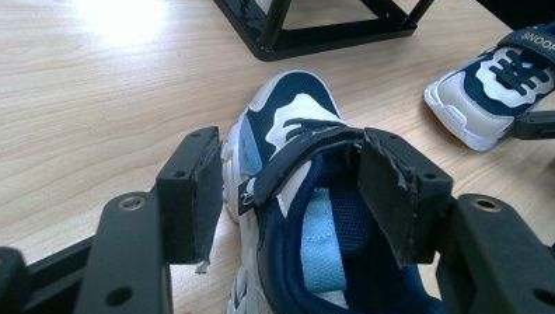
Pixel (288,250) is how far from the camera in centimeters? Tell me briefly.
About 12.1 centimeters from the camera.
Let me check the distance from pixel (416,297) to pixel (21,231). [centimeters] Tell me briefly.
Roughly 20.0 centimeters in a straight line.
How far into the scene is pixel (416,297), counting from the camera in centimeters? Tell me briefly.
Around 11.9 centimeters.
